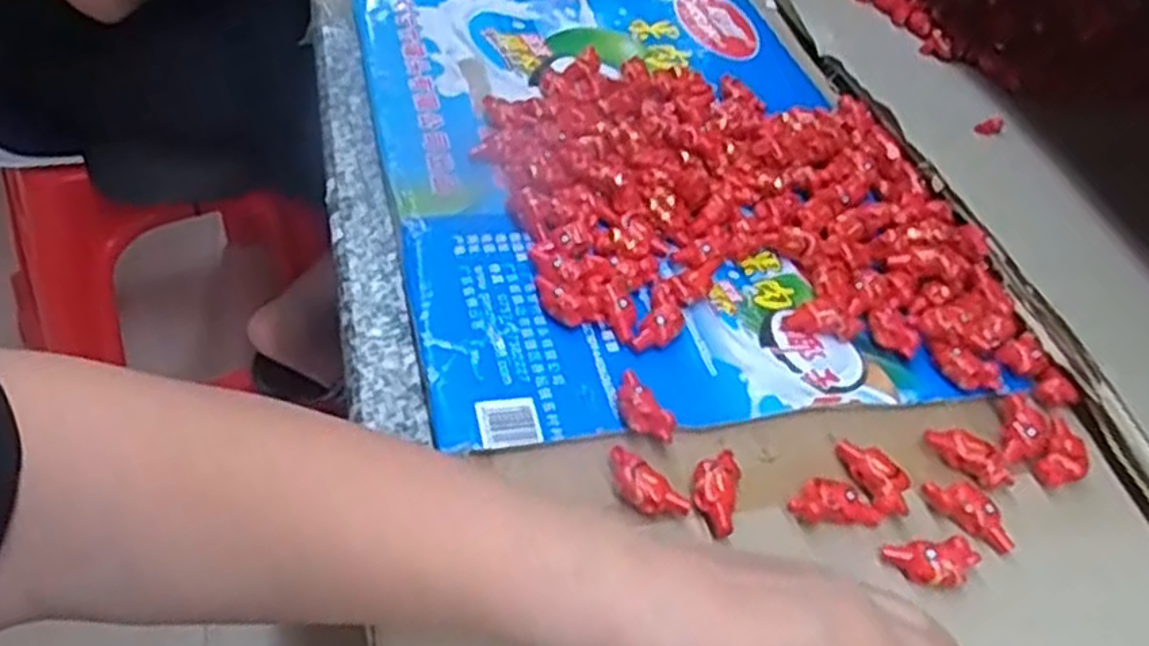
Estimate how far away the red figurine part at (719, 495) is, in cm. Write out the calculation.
Edges: (726, 449), (713, 538)
Actual size ≈ 3.7 cm
Size in the image = √((726 - 713)² + (538 - 449)²) = 90 px
Focal length ≈ 930 px
Depth = focal length × actual size / size in the image = 930 × 3.7 / 90 = 38.2 cm
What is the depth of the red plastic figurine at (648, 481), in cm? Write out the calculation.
Edges: (609, 453), (689, 514)
Actual size ≈ 4.1 cm
Size in the image = √((689 - 609)² + (514 - 453)²) = 101 px
Depth = focal length × actual size / size in the image = 930 × 4.1 / 101 = 37.8 cm
